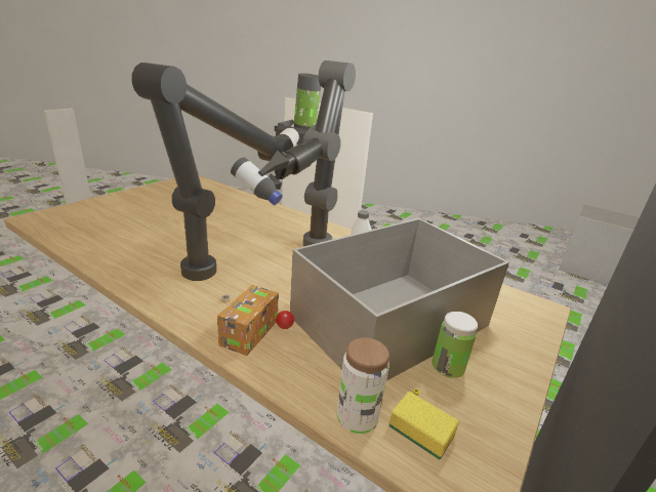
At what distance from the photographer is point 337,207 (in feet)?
7.949

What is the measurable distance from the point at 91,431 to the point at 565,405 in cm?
144.9

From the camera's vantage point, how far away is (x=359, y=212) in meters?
1.067

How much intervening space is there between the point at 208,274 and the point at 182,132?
35.1cm

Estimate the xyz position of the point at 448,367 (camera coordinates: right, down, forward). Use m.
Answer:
(0.227, 0.229, 0.761)

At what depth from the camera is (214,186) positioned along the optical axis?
1.623 meters

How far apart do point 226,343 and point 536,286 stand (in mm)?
2269

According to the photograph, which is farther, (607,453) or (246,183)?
(246,183)

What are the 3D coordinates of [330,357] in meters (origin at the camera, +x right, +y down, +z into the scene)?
(0.005, 0.220, 0.797)

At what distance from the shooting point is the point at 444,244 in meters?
0.983

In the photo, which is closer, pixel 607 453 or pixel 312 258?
pixel 607 453

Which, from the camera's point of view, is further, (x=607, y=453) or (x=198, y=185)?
(x=198, y=185)

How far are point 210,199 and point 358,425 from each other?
0.597 metres

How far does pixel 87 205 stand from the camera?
1356mm

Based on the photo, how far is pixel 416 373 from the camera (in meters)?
0.780

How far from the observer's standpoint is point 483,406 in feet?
2.364

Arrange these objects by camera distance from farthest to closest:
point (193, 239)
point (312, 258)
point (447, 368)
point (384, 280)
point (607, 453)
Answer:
point (384, 280), point (193, 239), point (312, 258), point (447, 368), point (607, 453)

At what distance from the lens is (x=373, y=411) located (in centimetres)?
62.6

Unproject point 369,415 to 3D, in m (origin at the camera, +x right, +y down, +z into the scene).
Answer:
(0.064, 0.264, 0.627)

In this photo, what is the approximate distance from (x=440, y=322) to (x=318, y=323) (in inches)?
9.42

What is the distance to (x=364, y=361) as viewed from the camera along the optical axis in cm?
59.0

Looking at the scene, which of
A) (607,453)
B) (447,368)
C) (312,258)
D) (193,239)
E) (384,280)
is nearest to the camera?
(607,453)

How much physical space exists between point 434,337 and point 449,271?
0.793 feet
